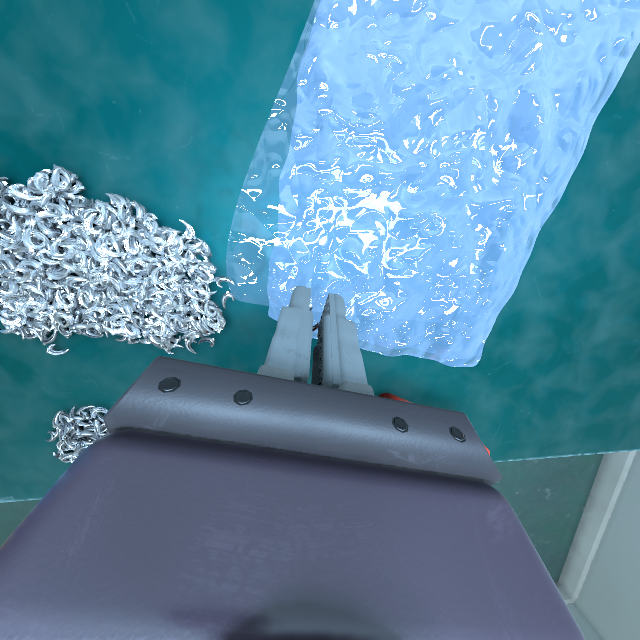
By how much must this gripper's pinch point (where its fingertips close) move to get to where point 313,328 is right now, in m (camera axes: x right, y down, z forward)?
(-0.001, 0.014, 0.005)

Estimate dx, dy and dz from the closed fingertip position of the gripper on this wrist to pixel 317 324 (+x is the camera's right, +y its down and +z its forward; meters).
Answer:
(0.002, 0.011, 0.005)

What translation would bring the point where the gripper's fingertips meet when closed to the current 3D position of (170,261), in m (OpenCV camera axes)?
(-0.127, -0.043, 0.048)

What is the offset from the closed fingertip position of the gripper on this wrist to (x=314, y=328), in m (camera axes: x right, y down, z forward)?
(0.000, 0.014, 0.005)

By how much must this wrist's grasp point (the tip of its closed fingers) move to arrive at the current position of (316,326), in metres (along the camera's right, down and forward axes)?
(0.001, 0.012, 0.006)

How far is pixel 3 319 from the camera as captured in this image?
0.20 m

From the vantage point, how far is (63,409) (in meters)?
0.25

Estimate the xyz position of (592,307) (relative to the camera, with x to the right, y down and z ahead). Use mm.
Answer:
(300, -14, 254)

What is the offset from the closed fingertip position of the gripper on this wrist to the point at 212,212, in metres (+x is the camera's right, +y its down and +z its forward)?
(-0.093, -0.089, 0.053)

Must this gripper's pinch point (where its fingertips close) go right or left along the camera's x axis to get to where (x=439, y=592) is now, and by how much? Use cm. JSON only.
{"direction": "right", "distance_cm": 2.3}

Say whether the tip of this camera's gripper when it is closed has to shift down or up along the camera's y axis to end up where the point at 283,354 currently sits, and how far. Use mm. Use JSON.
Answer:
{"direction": "down", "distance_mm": 21}

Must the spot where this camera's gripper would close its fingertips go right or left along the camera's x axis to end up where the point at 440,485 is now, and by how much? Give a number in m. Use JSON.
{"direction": "right", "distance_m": 0.031}

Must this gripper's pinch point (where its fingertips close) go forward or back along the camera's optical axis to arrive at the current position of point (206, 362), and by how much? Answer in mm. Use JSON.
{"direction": "forward", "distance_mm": 90}

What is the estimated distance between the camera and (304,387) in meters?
0.07

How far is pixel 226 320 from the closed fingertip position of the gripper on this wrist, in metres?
0.12

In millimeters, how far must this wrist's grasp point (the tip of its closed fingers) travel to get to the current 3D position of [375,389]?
156

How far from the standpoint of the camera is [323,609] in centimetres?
3.3
